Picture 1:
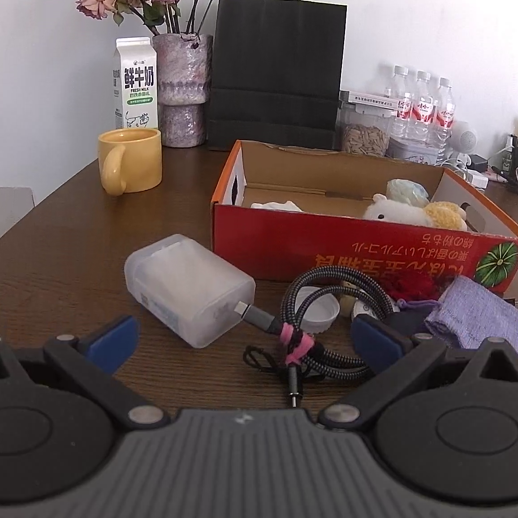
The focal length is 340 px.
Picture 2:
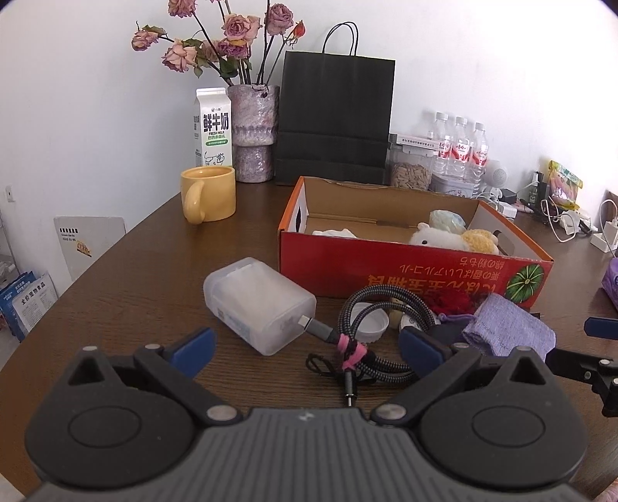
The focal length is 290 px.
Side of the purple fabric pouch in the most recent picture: right.
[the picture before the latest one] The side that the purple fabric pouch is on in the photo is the right.
